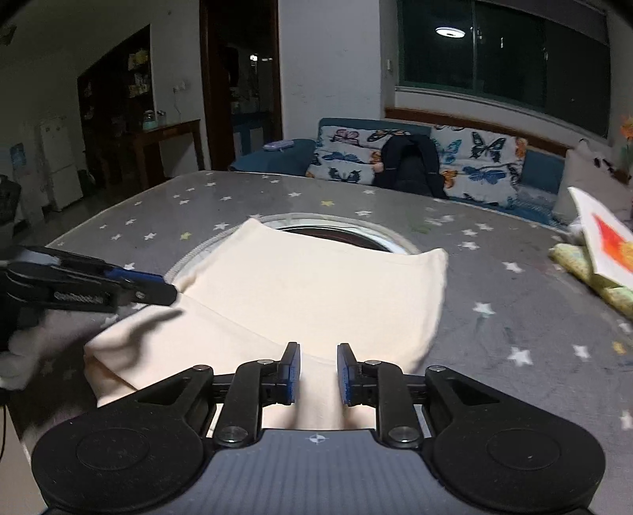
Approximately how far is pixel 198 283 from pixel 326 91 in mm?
2029

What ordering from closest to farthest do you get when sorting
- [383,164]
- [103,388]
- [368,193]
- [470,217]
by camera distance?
1. [103,388]
2. [470,217]
3. [368,193]
4. [383,164]

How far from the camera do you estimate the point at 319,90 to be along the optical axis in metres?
1.828

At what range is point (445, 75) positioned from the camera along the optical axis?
6.240 ft

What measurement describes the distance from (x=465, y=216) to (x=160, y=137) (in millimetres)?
2560

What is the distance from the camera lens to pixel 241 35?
256.3 cm

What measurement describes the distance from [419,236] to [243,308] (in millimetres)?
266

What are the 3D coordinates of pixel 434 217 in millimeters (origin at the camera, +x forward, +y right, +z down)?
(461, 194, -103)

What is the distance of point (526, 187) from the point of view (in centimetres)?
140.3

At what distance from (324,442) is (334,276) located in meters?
0.270

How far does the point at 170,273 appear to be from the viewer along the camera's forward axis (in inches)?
13.34

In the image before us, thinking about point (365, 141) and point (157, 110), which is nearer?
point (365, 141)

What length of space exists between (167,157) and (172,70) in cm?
98.5

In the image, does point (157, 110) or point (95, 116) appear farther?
point (95, 116)

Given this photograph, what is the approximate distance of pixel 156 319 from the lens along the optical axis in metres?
0.245

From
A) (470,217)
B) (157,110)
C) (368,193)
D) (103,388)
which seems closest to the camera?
(103,388)

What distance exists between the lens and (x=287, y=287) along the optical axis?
1.009 ft

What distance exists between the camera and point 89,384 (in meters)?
0.192

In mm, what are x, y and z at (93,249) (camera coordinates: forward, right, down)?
(410, -402, -52)

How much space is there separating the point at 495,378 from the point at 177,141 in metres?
3.224

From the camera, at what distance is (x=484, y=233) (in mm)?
415

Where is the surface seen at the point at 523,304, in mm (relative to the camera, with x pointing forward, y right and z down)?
(270, 227, 29)

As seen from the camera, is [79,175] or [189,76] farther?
[79,175]
